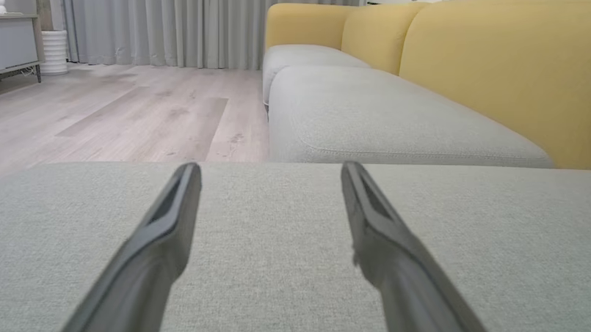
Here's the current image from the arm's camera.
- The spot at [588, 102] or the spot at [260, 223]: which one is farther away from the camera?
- the spot at [588, 102]
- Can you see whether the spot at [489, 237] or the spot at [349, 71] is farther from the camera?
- I think the spot at [349, 71].
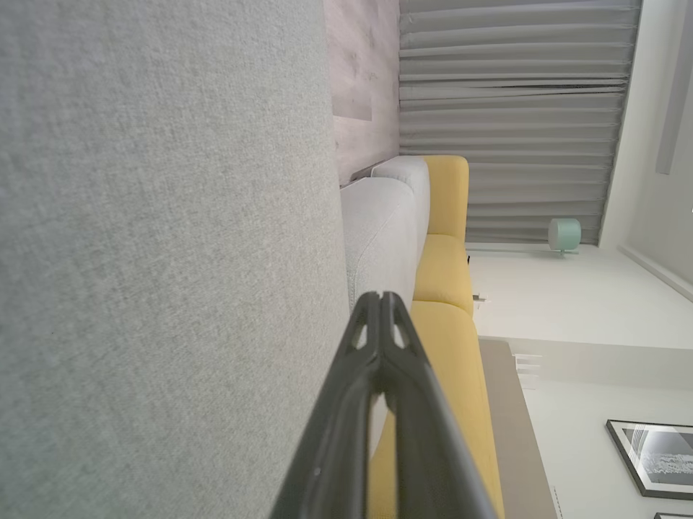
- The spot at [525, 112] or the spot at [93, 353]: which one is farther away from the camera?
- the spot at [525, 112]
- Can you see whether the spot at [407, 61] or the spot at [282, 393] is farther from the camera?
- I think the spot at [407, 61].
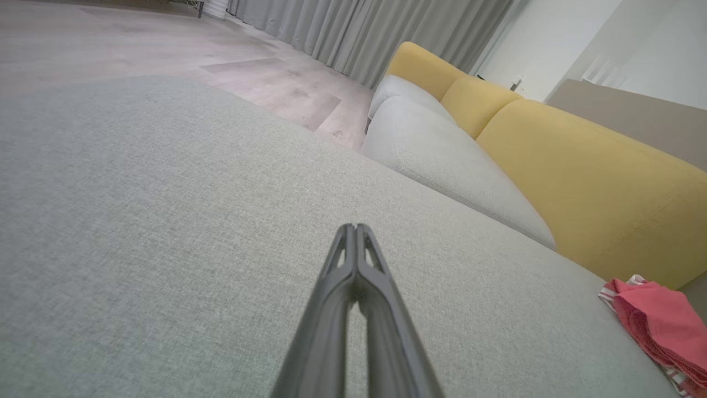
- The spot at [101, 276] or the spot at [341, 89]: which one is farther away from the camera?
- the spot at [341, 89]
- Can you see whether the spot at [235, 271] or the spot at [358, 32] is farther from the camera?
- I think the spot at [358, 32].
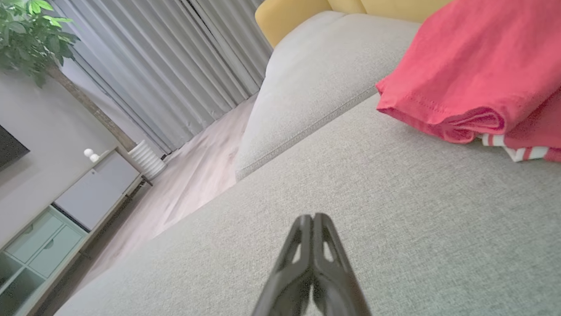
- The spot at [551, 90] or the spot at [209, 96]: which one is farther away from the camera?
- the spot at [209, 96]
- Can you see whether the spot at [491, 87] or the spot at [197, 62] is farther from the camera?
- I think the spot at [197, 62].
